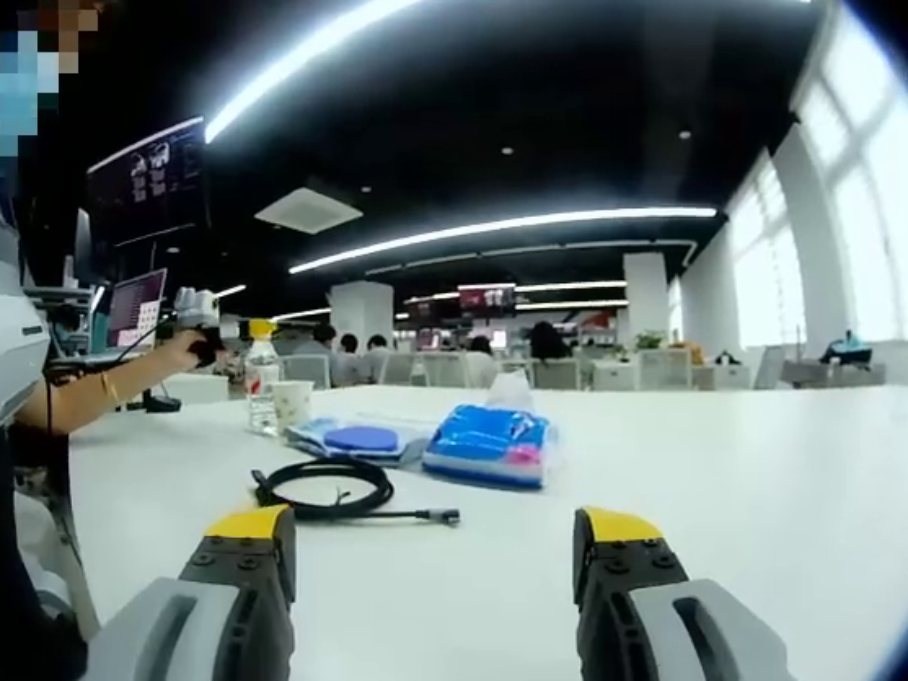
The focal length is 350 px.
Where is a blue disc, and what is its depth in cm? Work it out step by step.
Location: (351, 439)
Endpoints: (325, 439), (398, 439)
Size in the image = 398 - 325 = 73 px
Actual size ≈ 10.1 cm
Distance = focal length × actual size / size in the image = 350 × 10.1 / 73 = 48.4 cm
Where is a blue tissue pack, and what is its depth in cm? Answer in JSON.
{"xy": [481, 443], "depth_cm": 35.4}
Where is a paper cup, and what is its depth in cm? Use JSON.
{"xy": [292, 395], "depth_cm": 53.3}
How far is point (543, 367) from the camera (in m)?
2.913
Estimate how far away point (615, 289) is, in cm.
470.5
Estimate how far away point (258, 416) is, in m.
0.531
